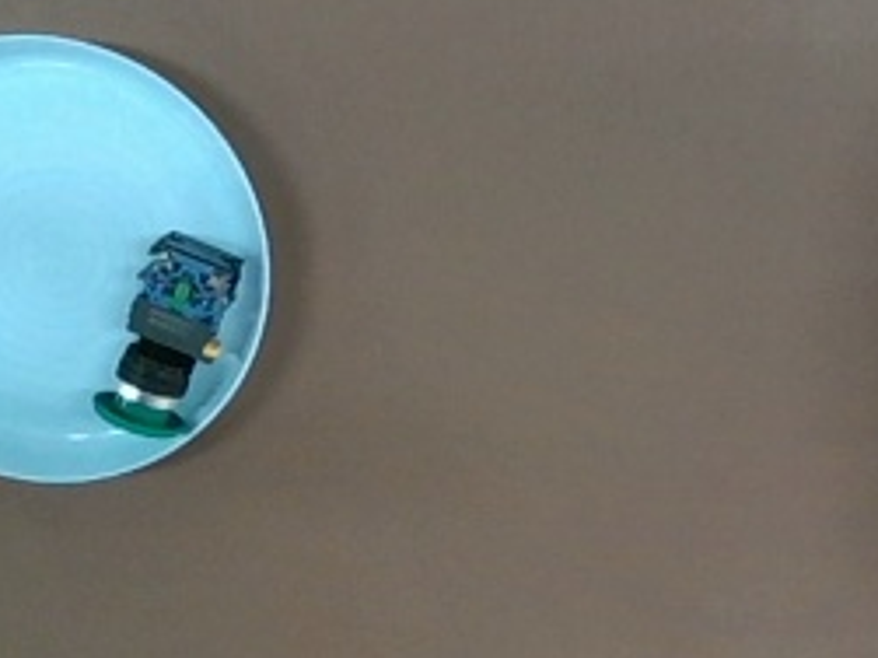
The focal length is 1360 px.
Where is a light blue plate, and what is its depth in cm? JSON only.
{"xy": [1, 187], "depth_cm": 55.6}
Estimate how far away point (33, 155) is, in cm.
55.3
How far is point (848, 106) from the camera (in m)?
0.552
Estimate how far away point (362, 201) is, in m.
0.560
